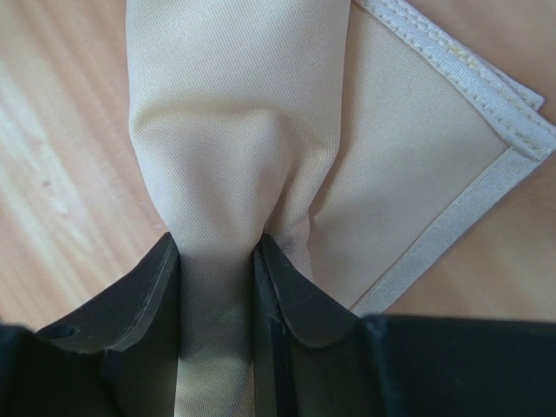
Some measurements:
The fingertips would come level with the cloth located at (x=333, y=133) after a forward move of 1.3 cm.
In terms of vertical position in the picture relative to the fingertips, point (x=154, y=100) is further up.
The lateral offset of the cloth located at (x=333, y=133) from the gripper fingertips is 3.4 cm to the right.
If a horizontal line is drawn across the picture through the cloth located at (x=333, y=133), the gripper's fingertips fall below it.
